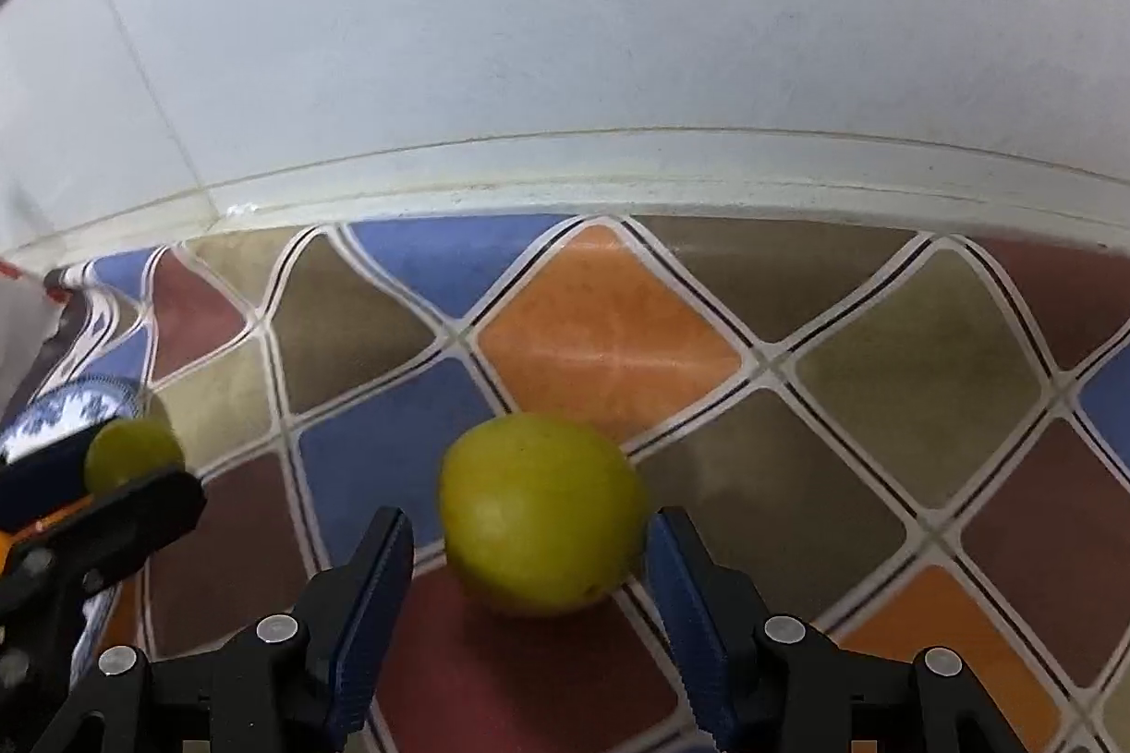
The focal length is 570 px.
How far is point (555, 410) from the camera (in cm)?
18.1
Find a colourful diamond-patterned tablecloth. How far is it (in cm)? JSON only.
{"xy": [845, 396], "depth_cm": 15.5}
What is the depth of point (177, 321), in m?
0.27
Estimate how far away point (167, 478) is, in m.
0.11
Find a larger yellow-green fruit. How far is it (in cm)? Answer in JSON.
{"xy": [542, 512], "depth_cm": 11.1}
